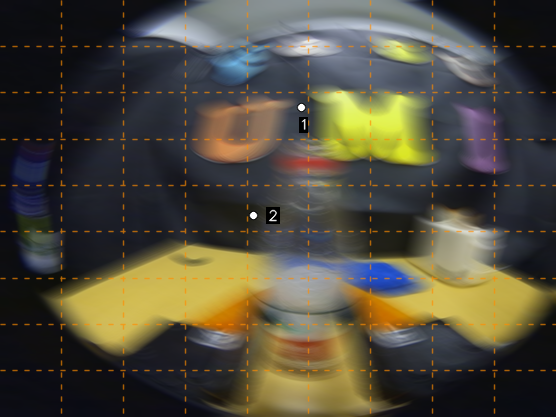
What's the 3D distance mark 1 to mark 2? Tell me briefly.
Around 0.417 m.
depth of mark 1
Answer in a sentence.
That's 0.504 m.
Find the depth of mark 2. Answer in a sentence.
It's about 0.551 m away.
